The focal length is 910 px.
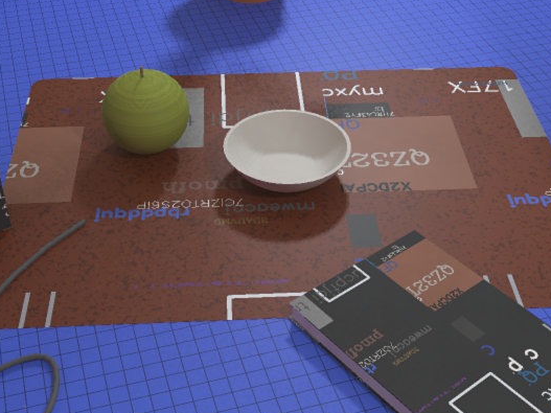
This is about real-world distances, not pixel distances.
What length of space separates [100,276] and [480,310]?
0.274 meters

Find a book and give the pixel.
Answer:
[452,351]

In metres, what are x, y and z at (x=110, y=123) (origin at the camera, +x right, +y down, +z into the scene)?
(-0.137, -0.069, 0.751)

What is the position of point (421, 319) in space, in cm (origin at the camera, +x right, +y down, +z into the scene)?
(9.9, 7.7, 61.6)

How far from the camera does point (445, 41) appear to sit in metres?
0.942

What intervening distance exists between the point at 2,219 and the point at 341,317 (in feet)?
0.907

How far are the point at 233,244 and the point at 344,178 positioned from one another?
0.123 metres

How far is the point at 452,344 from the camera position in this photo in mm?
599

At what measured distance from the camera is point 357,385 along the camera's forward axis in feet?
1.938

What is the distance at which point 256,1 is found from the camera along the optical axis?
100.5 centimetres

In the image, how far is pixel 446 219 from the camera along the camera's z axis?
0.720 m

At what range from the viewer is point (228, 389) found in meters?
0.587

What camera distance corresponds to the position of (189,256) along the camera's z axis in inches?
26.94

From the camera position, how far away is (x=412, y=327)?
610 mm

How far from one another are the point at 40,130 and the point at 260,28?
0.897 feet

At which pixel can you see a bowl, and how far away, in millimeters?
[287,150], 784 millimeters
